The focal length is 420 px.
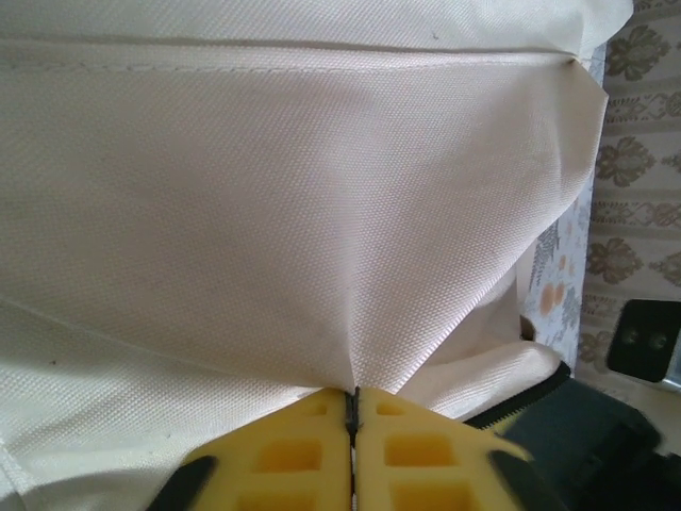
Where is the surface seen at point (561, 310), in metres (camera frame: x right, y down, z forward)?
(0.281, 0.070, 0.532)

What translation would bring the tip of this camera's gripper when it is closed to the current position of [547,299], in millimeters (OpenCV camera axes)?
(240, 17, 397)

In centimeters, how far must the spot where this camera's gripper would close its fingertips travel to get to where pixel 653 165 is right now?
63.4

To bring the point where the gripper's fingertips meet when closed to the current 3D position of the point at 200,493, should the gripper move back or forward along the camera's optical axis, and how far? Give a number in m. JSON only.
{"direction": "back", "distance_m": 0.039}

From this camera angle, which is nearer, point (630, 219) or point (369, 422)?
point (369, 422)

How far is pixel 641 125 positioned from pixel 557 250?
23.4 cm

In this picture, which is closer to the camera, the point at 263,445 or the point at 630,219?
the point at 263,445

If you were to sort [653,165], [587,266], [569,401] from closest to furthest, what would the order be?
[569,401]
[653,165]
[587,266]

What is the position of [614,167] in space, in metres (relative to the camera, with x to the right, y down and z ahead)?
(0.384, -0.126, 0.582)

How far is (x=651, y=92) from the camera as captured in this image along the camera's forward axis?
1.778ft

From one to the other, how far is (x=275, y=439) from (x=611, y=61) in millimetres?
699

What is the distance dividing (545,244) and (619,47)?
32.7 centimetres

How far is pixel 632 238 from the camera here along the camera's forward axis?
0.577 m

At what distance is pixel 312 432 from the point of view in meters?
0.072

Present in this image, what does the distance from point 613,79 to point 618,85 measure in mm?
12

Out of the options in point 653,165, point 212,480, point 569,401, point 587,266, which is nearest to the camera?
point 212,480

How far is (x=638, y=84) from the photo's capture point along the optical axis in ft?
1.806

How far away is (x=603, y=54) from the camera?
0.524m

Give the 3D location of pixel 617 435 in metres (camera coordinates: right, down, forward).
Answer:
(0.114, 0.075, 0.171)

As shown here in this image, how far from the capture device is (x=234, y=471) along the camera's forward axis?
0.197 feet

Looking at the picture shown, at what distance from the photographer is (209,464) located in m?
0.061

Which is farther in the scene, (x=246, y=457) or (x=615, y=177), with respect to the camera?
(x=615, y=177)

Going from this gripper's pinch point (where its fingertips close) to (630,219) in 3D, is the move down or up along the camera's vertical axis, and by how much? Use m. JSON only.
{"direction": "up", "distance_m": 0.085}

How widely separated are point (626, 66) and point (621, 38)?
0.038 metres

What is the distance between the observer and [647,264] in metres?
0.566

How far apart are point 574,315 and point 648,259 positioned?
0.419ft

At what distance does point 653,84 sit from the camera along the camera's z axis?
0.539 m
